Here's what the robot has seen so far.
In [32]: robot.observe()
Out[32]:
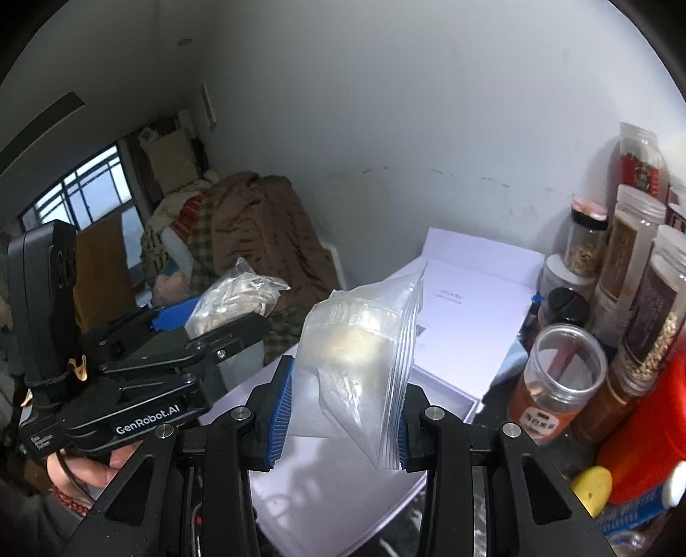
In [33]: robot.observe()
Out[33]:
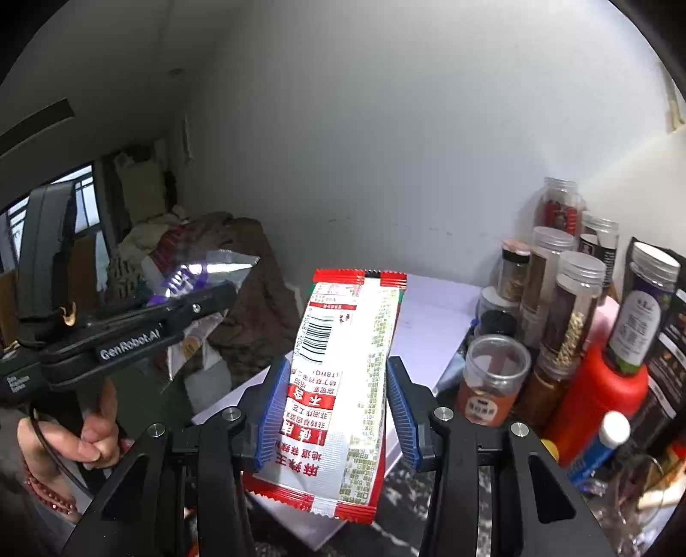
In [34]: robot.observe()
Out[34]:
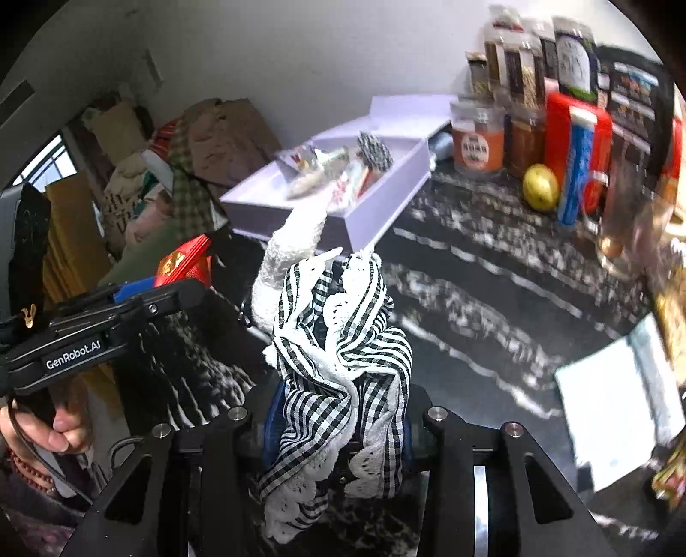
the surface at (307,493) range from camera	3.1 inches
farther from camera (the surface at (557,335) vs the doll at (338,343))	the surface at (557,335)
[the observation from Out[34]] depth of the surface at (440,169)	14.5 inches
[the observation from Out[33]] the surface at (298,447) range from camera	4.0 inches
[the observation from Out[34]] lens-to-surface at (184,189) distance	27.3 inches
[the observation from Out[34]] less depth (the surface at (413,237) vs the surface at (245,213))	the surface at (413,237)
